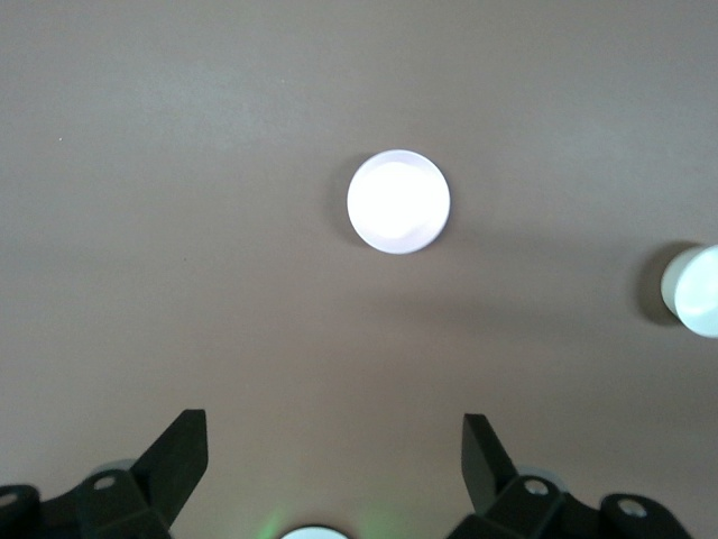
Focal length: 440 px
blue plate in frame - nope
